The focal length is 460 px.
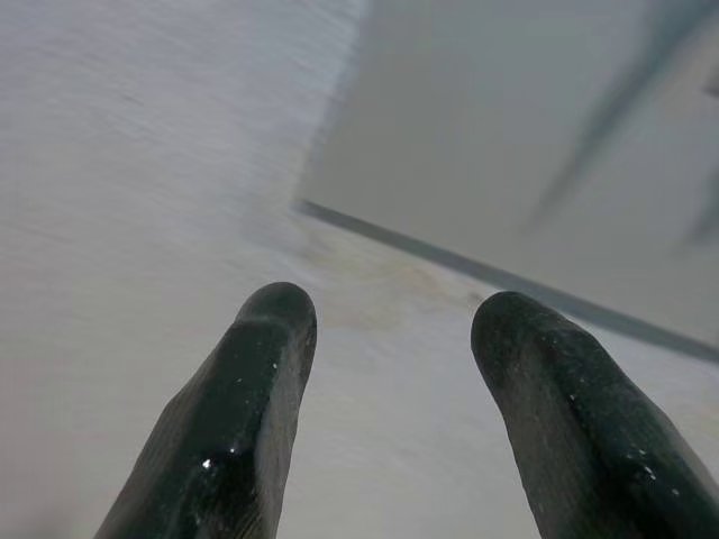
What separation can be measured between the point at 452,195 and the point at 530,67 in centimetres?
5.1

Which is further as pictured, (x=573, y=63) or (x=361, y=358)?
(x=361, y=358)

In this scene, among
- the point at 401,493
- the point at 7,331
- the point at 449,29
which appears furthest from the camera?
the point at 401,493

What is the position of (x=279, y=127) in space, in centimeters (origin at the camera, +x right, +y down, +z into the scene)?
(-3.0, -5.2, 16.3)

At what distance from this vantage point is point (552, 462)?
0.224 ft

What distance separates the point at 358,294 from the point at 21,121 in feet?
0.467

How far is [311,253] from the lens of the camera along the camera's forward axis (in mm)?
191

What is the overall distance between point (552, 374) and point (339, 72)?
0.403ft

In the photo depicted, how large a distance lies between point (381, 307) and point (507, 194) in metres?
0.072

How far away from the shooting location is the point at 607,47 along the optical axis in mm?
145

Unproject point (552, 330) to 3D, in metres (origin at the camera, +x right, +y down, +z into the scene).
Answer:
(0.032, 0.010, 0.078)

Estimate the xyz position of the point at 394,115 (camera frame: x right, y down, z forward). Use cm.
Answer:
(1.1, -5.5, 15.9)

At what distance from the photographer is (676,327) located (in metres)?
0.206

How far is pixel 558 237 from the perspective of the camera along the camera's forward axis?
0.182 meters

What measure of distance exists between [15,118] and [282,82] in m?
0.097

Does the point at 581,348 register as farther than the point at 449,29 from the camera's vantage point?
No

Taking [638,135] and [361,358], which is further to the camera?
[361,358]

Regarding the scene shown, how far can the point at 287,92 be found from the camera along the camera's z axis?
6.16 inches

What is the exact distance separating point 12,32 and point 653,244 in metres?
0.243

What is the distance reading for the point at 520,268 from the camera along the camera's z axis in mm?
191

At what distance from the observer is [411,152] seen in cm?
16.6

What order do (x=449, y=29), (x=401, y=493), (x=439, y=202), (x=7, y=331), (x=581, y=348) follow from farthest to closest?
(x=401, y=493)
(x=7, y=331)
(x=439, y=202)
(x=449, y=29)
(x=581, y=348)

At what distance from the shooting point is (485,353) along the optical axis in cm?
9.8
